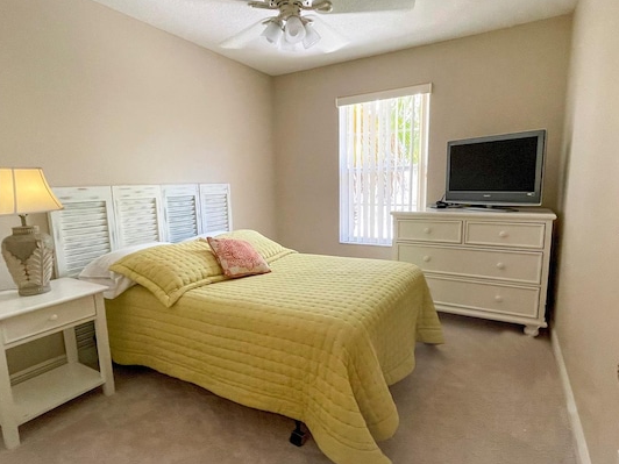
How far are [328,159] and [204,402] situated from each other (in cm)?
279

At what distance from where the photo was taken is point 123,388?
6.48 ft

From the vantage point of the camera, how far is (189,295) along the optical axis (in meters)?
1.84

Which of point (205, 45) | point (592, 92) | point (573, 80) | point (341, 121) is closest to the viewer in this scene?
point (592, 92)

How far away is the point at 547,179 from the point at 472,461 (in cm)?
241

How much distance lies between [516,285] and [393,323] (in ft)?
4.54

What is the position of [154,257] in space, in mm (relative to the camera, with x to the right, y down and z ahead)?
(-954, 157, 2025)

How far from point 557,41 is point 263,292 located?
9.91 feet

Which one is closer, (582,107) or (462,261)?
(582,107)

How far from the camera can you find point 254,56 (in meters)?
3.34

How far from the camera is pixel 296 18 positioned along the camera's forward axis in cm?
188

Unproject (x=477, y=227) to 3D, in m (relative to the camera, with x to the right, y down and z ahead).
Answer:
(1.29, -0.04, 2.74)

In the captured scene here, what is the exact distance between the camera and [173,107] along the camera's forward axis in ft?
9.26

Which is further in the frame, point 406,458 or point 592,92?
point 592,92

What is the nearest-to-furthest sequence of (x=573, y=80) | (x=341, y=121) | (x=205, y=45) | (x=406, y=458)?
(x=406, y=458) → (x=573, y=80) → (x=205, y=45) → (x=341, y=121)

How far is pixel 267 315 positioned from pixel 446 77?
2843 mm

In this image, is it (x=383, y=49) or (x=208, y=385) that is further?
(x=383, y=49)

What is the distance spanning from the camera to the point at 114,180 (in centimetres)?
240

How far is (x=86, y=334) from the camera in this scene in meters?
2.27

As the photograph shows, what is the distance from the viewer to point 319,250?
4069mm

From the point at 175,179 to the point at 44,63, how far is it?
116cm

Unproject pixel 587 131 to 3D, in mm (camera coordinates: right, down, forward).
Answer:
(1468, -533, 1928)

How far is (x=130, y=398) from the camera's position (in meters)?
1.89
